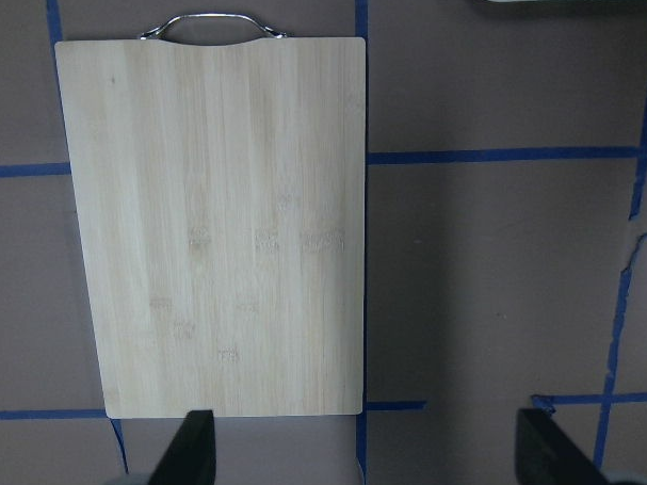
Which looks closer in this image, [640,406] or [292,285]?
[292,285]

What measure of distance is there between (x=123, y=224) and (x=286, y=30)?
0.208 metres

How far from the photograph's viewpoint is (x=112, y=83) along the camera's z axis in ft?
1.282

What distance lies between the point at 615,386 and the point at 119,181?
49.2 centimetres

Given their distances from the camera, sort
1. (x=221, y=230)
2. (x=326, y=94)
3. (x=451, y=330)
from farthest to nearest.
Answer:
1. (x=451, y=330)
2. (x=221, y=230)
3. (x=326, y=94)

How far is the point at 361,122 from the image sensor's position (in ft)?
1.312

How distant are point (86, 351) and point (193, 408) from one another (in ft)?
0.371

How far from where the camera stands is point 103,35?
391mm

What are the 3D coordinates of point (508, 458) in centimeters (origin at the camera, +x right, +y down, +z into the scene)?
(18.6, 21.8, 49.5)

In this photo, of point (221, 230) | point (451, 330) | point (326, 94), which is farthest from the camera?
point (451, 330)

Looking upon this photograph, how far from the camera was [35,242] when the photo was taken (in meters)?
0.434

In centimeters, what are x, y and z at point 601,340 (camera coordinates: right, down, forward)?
(26.0, 9.2, 46.2)

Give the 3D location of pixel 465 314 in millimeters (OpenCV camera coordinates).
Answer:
(130, 67, 454)

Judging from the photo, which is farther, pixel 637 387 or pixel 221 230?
pixel 637 387

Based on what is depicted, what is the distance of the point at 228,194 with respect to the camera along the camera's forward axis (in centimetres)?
41.2

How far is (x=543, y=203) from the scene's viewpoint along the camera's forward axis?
427mm

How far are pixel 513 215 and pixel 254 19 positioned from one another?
0.885ft

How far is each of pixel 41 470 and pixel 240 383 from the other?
0.234m

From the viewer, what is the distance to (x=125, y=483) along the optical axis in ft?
1.616

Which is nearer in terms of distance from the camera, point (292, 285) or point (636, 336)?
point (292, 285)

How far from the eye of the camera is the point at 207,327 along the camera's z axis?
0.442 m

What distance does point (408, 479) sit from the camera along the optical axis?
0.500 m

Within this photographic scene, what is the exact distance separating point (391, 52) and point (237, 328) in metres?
0.268
